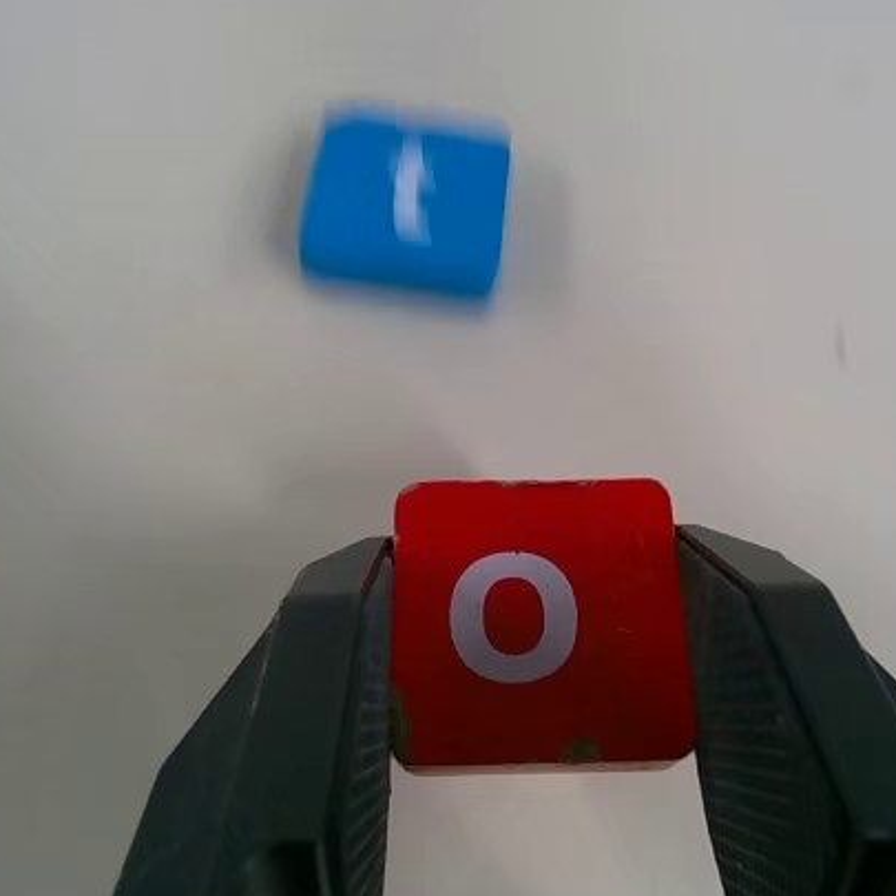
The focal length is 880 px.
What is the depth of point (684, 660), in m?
0.094
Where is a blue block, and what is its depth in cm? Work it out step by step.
Location: (405, 202)
Edge pixels: (310, 190), (503, 216)
Size in pixels = √((503 − 310)² + (216 − 190)²) = 195 px
True size ≈ 3.2 cm
Distance from the camera = focal length × true size / size in pixels = 880 × 3.2 / 195 = 14.4 cm
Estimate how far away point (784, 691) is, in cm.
6.7
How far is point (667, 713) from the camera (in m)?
0.092
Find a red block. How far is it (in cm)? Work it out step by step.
Location: (538, 605)
Edge pixels: (537, 484), (546, 765)
Size in pixels = √((546 − 537)² + (765 − 484)²) = 281 px
True size ≈ 3.1 cm
Distance from the camera = focal length × true size / size in pixels = 880 × 3.1 / 281 = 9.7 cm
